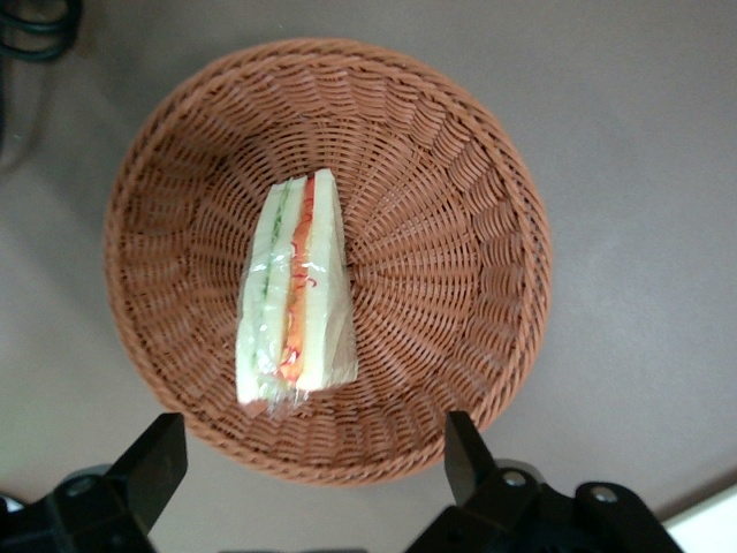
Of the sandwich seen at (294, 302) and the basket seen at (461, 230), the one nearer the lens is the sandwich.
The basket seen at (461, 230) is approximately 29 centimetres in width.
